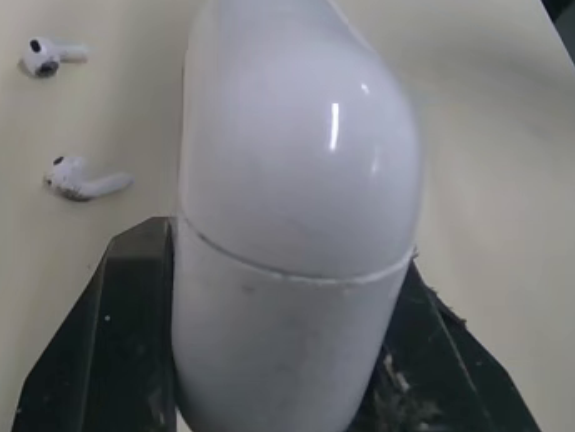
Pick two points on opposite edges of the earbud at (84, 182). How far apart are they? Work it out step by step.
Real size ≈ 2.4 cm
Opposite edges: (50, 170), (114, 192)
Size in pixels = √((114 − 50)² + (192 − 170)²) = 68 px
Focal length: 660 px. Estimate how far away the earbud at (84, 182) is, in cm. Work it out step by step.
Depth = focal length × real size ÷ size in pixels = 660 × 2.4 ÷ 68 = 23.3 cm
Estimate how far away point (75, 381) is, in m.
0.061
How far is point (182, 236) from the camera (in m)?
0.064
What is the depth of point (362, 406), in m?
0.068
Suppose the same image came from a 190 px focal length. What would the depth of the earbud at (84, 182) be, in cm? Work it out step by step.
Depth = focal length × real size ÷ size in pixels = 190 × 2.4 ÷ 68 = 6.7 cm
